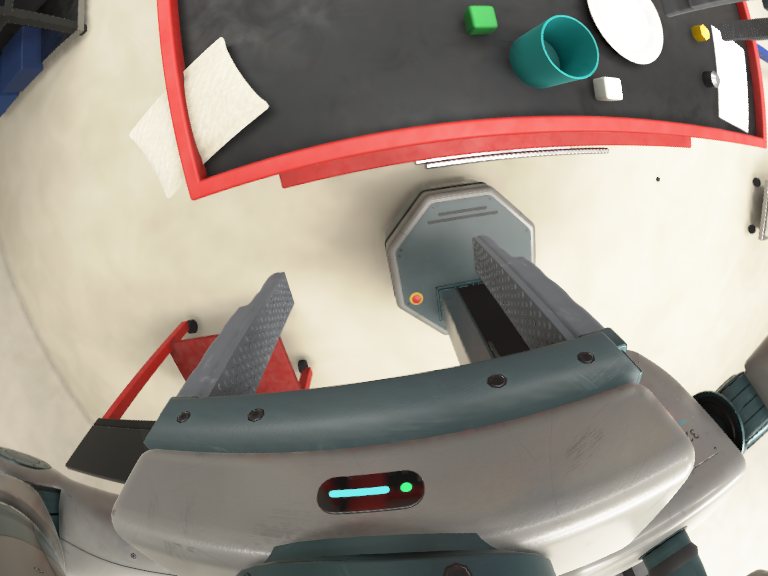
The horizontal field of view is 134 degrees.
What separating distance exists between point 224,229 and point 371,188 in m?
0.66

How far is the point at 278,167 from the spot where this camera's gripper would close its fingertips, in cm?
27.2

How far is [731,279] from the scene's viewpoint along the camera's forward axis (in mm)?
1508

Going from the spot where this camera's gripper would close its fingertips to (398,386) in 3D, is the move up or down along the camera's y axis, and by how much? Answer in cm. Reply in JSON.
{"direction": "down", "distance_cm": 3.4}

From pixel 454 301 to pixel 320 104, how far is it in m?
0.80

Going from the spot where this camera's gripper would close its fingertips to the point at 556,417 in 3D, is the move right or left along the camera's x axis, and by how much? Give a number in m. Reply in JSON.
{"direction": "right", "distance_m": 0.036}

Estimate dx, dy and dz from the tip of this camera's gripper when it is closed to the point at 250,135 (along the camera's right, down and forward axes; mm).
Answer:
(-184, -202, 191)

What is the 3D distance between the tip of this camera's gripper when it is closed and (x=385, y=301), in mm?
1267

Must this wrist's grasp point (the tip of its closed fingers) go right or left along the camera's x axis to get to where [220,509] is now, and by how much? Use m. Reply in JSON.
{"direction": "left", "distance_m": 0.029}

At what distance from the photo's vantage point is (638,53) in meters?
0.33

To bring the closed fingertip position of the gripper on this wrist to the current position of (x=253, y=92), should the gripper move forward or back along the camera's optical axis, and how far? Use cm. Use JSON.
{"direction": "forward", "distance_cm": 15.2}

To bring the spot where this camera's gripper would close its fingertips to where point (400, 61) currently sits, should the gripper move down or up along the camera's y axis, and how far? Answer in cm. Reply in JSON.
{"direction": "up", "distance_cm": 29.1}

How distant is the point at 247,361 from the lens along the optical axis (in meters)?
0.13

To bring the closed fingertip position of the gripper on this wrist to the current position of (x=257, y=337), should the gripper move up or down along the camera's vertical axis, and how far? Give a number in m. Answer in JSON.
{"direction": "down", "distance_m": 0.035}

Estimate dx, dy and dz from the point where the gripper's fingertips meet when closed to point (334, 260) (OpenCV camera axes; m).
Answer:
(-0.208, -0.106, 1.178)

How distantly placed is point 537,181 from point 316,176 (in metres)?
1.05

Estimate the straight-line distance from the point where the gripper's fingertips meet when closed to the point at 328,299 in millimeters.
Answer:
1278

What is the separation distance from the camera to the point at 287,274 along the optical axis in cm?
140.4

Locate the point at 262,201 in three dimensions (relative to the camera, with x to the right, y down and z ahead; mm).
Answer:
(-503, -358, 1267)

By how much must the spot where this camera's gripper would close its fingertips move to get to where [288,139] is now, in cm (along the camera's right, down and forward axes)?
(-12.8, -19.2, 19.8)
